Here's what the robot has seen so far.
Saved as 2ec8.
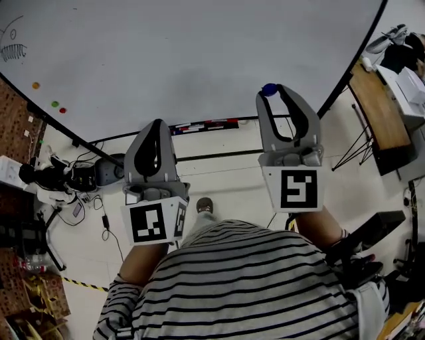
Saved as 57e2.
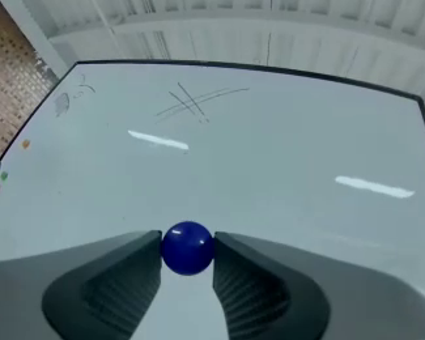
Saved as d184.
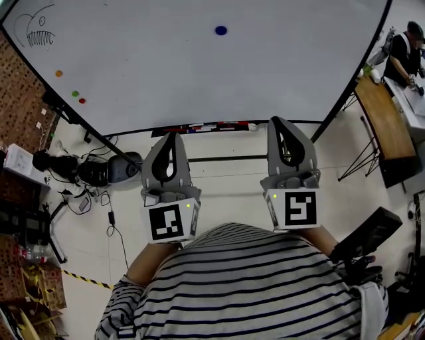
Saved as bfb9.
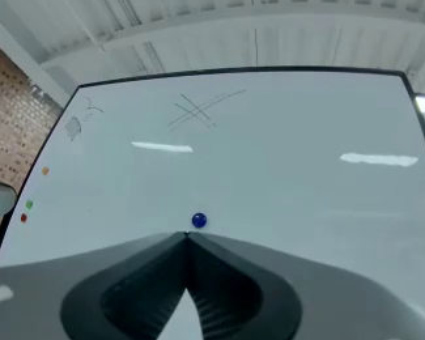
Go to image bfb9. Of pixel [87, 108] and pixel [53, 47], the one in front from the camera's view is pixel [87, 108].
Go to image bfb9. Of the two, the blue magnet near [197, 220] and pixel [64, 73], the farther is pixel [64, 73].
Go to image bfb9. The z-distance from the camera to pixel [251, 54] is one hundred seventy-three centimetres.
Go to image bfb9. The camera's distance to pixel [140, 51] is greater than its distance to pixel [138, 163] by one hundred thirty-three centimetres.
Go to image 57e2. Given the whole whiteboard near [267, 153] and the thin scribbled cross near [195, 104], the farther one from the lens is the thin scribbled cross.
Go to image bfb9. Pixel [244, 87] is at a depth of forty-nine centimetres.
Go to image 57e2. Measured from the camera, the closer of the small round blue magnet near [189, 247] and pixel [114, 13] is the small round blue magnet near [189, 247].
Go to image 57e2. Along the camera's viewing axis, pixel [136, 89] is forty-nine centimetres out.
